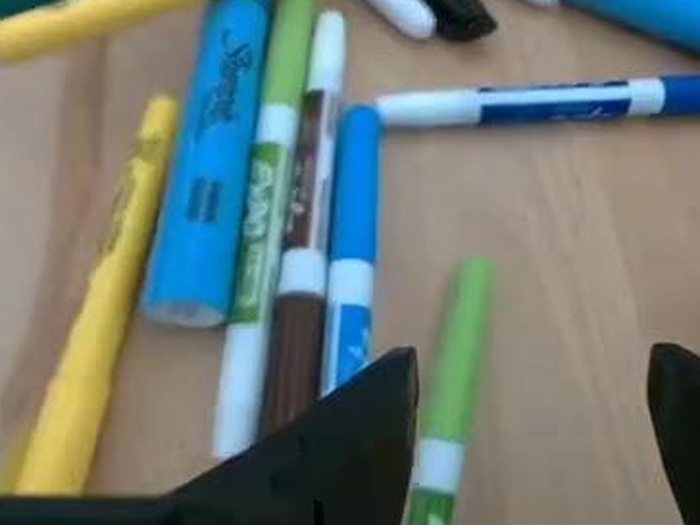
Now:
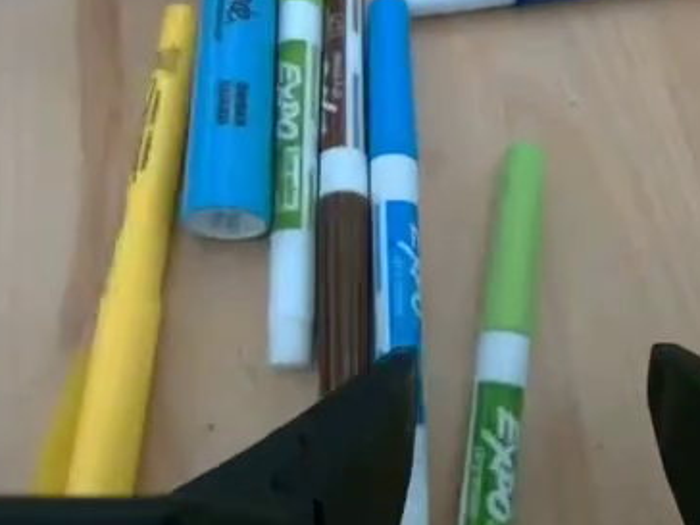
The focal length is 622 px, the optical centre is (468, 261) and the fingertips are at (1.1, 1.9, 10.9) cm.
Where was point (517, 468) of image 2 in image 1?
out of view
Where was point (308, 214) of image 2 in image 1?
[266, 309]
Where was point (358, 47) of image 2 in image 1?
[330, 153]
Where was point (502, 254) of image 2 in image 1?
[446, 363]
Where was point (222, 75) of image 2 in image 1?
[197, 174]
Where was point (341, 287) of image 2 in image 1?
[290, 383]
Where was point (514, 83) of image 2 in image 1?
[471, 197]
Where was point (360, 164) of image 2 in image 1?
[320, 265]
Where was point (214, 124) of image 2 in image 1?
[184, 218]
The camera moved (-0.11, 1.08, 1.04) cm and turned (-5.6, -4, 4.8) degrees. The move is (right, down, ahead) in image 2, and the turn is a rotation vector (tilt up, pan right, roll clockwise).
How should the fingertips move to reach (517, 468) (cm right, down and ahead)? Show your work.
Match in image 1: out of view, so can't triangulate
Estimated depth ≈ 13.0 cm
Right of the camera = (x - centre x) × depth / focal length = (517 - 468) × 13.0 / 622 = 1.0 cm
Down from the camera = (y - centre y) × depth / focal length = (468 - 261) × 13.0 / 622 = 4.3 cm
Offset = (right, down, depth) - fingertips = (1.0, 4.3, 13.0) - (1.1, 1.9, 10.9) = (-0.1, 2.4, 2.1) cm
Would the fingertips close on that exact spot? no
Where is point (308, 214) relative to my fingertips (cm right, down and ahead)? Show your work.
Match in image 1: (266, 309)
Lens distortion: small
Corrected for the turn = (266, 309) rotated by (5.6, 4, -4.8) degrees = (316, 262)
Disparity in y = 262 - 214 = 48 px
Pixels from centre = 262 - 261 = 1 px
Depth = (focal length × move down - pixels from centre × move ahead) / disparity = (622 × 1.08 - 1 × 1.04) / 48 = (671.76 - 1.04) / 48 = 670.72 / 48 = 14.0 cm
Right of the camera = (x - centre x) × depth / focal length = (308 - 468) × 14.0 / 622 = -3.6 cm
Down from the camera = (y - centre y) × depth / focal length = (214 - 261) × 14.0 / 622 = -1.1 cm
Offset = (right, down, depth) - fingertips = (-3.6, -1.1, 14.0) - (1.1, 1.9, 10.9) = (-4.7, -3.0, 3.1) cm
Would the fingertips close on that exact spot? no
